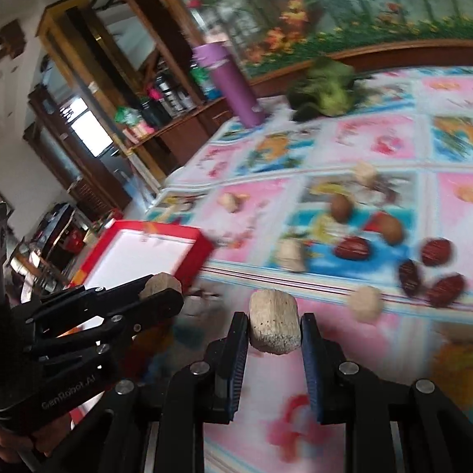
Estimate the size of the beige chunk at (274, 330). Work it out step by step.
Real span ≈ 3.1 cm
Edge pixels: (274, 290), (274, 354)
Apparent span = 354 - 290 = 64 px
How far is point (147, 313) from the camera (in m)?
0.135
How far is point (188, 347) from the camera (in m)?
0.203
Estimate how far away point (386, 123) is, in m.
0.297
